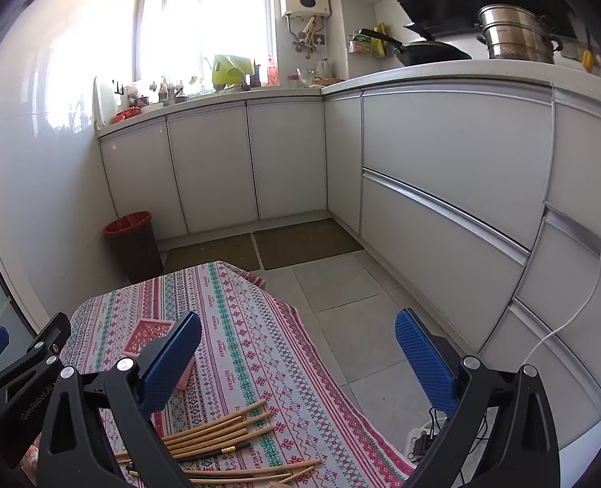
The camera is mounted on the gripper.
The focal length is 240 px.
how far is the spot at pixel [185, 157] from the spot at pixel [244, 389] in real life
In centimeters, please. No need to be exact. Spell it out.
Answer: One hundred seven centimetres.
What is the depth value of the spot at pixel [362, 377]? In centimeters, please. No need to be exact. Spell it out.
Answer: Fifty-seven centimetres.
Find the distance between the spot at pixel [110, 127] and the camera. In centimeters, please. No need to be exact. Spell it out.
Answer: Eighty centimetres.
Estimate depth: the spot at pixel [420, 344]. In centimeters, please. No need to be exact. Spell it out.
Answer: Eight centimetres.
So how far away from us is the spot at pixel [244, 389] in this picture? In centimeters, please. No need to be exact. Spell it out.
Answer: Thirty-two centimetres.
What's the camera's distance to the spot at pixel [185, 157]? In centimeters, please. No need to be exact. Spell it out.
Answer: One hundred three centimetres.
